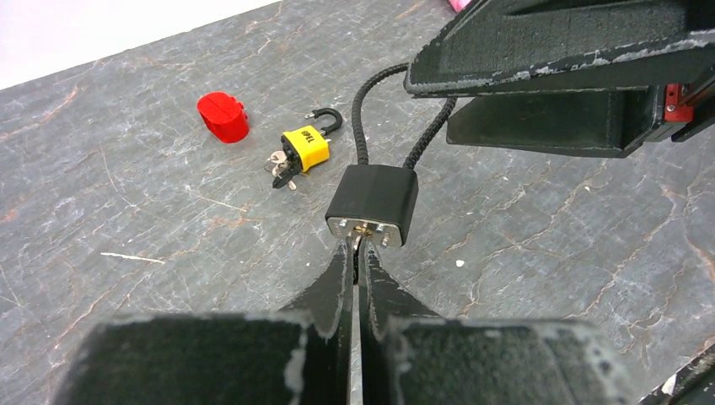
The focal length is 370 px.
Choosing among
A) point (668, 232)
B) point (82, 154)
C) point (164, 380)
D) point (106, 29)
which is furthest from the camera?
point (106, 29)

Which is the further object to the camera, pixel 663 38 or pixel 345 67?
pixel 345 67

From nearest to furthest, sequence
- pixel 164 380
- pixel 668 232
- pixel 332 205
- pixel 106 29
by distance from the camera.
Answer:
pixel 164 380, pixel 332 205, pixel 668 232, pixel 106 29

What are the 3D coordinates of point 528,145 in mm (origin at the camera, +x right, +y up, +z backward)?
(78, 28, -173)

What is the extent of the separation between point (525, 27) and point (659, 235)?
320mm

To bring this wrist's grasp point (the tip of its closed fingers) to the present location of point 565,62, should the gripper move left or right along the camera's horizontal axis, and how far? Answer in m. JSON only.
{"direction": "right", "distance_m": 0.058}

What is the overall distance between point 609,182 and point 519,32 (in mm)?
325

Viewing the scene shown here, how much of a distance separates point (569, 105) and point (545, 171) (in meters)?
0.23

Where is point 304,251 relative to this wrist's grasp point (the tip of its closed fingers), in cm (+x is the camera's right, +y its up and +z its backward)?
(-5.3, -2.5, -19.1)

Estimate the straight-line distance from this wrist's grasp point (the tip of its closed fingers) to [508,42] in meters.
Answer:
0.09

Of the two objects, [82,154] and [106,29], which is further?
[106,29]

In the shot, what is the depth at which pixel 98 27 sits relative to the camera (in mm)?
538

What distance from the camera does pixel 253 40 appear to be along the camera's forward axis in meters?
0.55

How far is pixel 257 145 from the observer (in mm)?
424

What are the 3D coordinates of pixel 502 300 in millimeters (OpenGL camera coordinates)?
(115, -80, -301)

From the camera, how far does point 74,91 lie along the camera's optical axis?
51.0cm

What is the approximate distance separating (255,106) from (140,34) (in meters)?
0.28

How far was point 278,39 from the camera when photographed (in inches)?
21.70

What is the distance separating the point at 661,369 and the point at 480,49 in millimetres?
291

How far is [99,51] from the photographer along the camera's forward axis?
1.834 feet

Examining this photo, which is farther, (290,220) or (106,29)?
(106,29)

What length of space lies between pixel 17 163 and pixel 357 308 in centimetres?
54.7

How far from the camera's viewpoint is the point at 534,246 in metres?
0.33

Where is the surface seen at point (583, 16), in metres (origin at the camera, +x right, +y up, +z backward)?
(0.061, 0.052, -0.101)

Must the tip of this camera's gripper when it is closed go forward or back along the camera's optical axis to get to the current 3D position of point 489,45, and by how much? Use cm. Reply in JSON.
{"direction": "back", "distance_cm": 3.8}

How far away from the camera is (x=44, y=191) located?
404 millimetres

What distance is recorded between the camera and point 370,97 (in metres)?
0.46
